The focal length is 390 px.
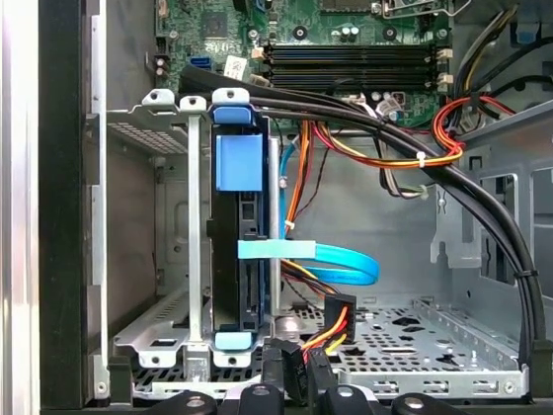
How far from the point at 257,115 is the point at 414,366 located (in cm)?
15.3

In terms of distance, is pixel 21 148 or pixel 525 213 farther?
pixel 21 148

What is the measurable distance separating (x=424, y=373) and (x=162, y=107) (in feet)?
0.560

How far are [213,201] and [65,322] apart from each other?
83mm

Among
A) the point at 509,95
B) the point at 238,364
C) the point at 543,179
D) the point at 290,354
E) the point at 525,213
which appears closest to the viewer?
the point at 290,354

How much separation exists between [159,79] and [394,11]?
0.665 ft

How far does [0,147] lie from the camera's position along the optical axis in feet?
1.112

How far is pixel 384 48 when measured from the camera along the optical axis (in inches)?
12.66

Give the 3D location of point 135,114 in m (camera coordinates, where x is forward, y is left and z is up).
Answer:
(0.188, 0.068, 0.045)

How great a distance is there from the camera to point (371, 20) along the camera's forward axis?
326mm

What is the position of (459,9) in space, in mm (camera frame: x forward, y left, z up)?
(307, -144, 156)

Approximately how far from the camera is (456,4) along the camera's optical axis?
0.312 meters

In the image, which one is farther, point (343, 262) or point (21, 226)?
point (21, 226)

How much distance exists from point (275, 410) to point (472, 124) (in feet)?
0.982

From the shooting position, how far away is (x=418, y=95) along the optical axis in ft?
1.073

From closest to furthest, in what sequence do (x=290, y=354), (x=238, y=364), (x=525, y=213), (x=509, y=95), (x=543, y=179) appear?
(x=290, y=354) → (x=238, y=364) → (x=525, y=213) → (x=543, y=179) → (x=509, y=95)

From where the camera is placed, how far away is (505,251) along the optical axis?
21.2cm

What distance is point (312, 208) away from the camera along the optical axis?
34.1cm

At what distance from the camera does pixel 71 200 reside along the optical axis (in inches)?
6.51

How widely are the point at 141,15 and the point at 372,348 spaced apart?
0.286 m

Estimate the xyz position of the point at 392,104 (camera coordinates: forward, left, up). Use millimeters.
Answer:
(310, -92, 82)

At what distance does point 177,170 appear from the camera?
0.336 meters

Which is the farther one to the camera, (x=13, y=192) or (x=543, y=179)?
(x=13, y=192)
